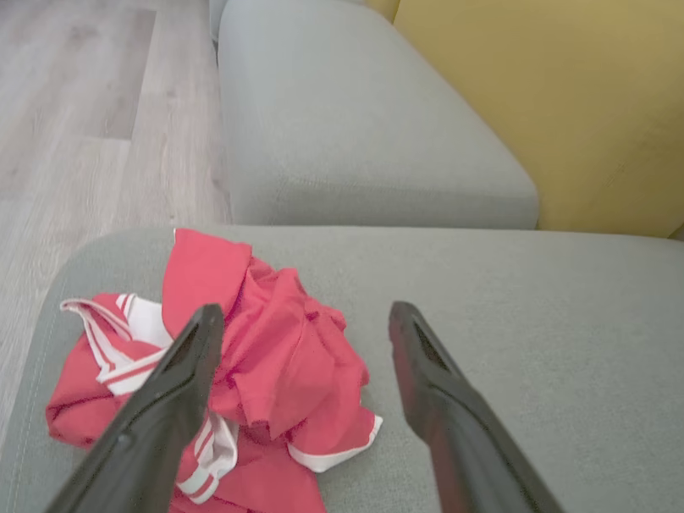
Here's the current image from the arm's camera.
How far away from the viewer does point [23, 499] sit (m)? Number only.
0.28
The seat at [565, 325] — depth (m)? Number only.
0.57
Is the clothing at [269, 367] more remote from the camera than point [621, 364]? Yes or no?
no
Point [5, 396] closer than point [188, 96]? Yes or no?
yes
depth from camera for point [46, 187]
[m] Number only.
0.99
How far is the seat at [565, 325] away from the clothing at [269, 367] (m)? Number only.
0.43
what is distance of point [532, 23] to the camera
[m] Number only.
0.85
